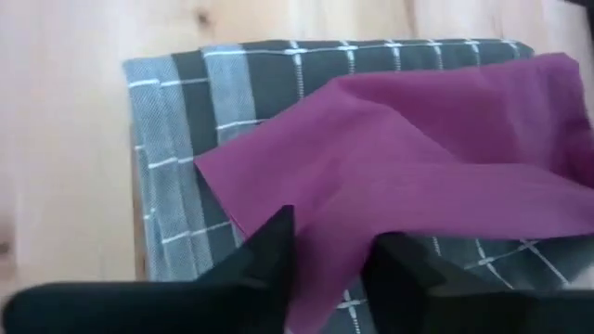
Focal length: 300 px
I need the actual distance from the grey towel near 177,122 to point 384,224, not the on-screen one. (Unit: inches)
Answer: 4 inches
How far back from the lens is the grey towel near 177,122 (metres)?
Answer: 0.13 metres
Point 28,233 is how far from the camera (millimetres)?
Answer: 130 millimetres
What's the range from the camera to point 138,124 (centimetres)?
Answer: 12 centimetres
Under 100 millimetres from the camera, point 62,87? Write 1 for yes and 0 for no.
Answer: 0
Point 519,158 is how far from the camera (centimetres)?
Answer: 16 centimetres
